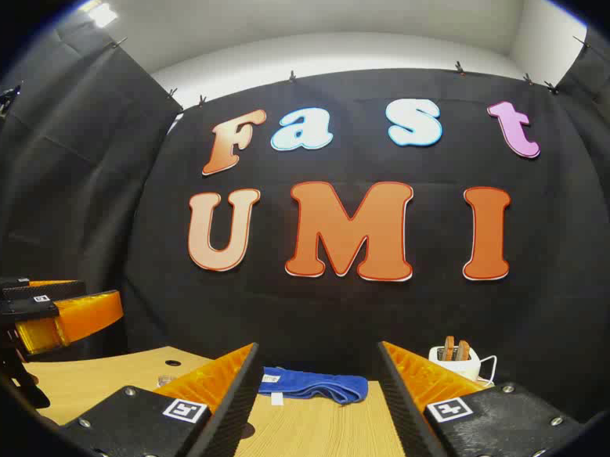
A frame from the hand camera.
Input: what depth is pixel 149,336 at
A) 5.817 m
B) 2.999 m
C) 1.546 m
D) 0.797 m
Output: D
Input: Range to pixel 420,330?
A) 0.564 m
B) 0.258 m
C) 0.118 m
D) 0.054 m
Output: A
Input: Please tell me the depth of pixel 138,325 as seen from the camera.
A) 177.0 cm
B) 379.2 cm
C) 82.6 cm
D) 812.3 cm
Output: C
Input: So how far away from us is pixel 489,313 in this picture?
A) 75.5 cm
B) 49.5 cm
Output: B
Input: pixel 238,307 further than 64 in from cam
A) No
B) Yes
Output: A
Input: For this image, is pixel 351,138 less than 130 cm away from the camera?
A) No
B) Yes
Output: B
